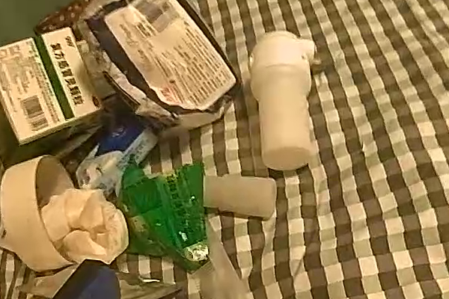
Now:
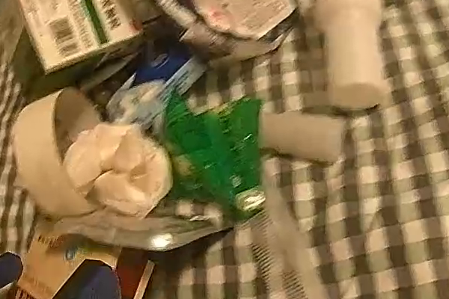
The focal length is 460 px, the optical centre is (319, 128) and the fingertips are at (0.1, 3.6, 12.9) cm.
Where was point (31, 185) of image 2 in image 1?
[14, 240]
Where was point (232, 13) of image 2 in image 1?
[179, 88]
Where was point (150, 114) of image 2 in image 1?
[111, 181]
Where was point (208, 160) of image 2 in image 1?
[159, 219]
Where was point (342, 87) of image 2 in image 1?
[272, 150]
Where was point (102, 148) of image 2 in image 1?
[70, 210]
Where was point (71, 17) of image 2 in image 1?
[40, 95]
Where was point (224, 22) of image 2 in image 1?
[172, 97]
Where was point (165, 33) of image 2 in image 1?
[122, 107]
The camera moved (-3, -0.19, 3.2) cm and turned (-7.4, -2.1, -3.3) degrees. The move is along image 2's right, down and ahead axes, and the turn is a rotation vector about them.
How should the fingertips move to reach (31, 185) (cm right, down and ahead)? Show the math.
In image 1: (14, 240)
Lens distortion: too large to triangulate
Estimated depth: about 22.9 cm
Right of the camera: about -16.8 cm
Down from the camera: about 3.3 cm
From the fingertips = (right, down, depth) - fingertips = (-16.8, 3.3, 22.9) - (0.1, 3.6, 12.9) = (-16.9, -0.3, 10.0) cm
Between the fingers? no
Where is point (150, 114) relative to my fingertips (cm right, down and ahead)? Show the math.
In image 1: (111, 181)
Lens distortion: too large to triangulate
Estimated depth: about 28.5 cm
Right of the camera: about -11.0 cm
Down from the camera: about -0.9 cm
From the fingertips = (right, down, depth) - fingertips = (-11.0, -0.9, 28.5) - (0.1, 3.6, 12.9) = (-11.1, -4.5, 15.6) cm
Between the fingers? no
